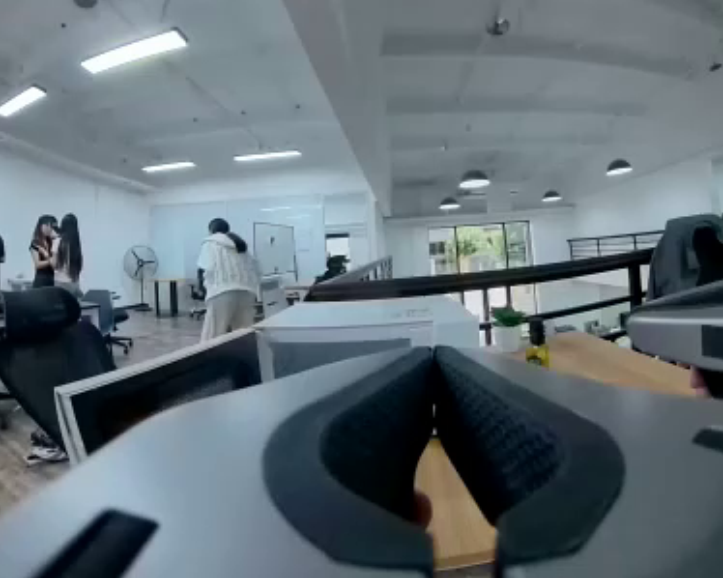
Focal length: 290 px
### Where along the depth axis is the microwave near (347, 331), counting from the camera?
59.8 cm

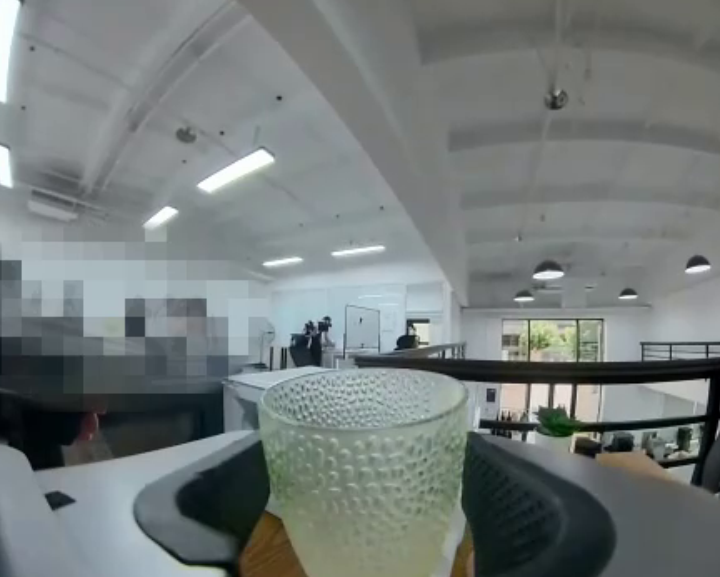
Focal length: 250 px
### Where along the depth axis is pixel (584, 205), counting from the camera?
394.6 cm

